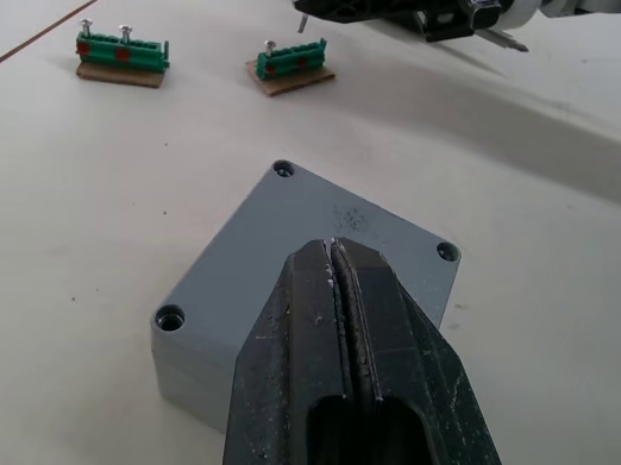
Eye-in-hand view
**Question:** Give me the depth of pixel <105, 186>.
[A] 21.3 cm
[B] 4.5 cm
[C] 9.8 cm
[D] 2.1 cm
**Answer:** [A]

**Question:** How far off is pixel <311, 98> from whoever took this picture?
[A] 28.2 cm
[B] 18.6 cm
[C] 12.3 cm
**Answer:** [A]

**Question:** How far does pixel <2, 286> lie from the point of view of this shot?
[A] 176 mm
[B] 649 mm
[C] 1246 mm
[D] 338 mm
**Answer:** [A]

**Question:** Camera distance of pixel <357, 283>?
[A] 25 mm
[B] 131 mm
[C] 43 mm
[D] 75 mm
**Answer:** [D]

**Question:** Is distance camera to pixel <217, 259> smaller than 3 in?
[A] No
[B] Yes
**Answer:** [A]

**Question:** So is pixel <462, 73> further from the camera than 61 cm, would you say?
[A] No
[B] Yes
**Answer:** [A]

